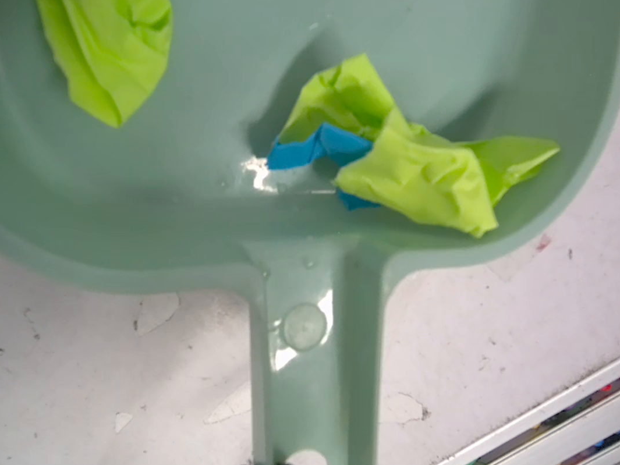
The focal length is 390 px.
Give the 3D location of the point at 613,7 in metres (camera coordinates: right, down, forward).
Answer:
(0.063, -0.044, 0.094)

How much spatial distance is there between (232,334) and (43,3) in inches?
3.72

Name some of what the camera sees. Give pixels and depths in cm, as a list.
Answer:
- pale green plastic dustpan [385,14]: 10.2 cm

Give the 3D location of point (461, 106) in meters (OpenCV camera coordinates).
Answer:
(0.039, -0.031, 0.113)

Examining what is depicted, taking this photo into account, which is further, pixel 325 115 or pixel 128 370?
pixel 128 370

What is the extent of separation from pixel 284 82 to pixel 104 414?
11.9 centimetres

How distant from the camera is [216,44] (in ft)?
0.307

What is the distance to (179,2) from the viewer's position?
0.294 feet

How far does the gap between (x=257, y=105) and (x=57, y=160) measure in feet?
0.158

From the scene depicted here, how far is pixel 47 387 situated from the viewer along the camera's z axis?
12.1 cm

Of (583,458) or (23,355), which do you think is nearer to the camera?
(23,355)

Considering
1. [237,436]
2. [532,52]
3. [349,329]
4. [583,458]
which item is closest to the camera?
[349,329]

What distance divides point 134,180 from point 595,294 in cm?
15.9

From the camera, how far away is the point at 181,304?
0.396 ft

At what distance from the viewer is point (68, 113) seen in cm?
8.6

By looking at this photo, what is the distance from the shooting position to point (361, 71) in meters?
0.085

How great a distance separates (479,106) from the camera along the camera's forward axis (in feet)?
0.372

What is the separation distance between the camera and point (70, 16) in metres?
0.075
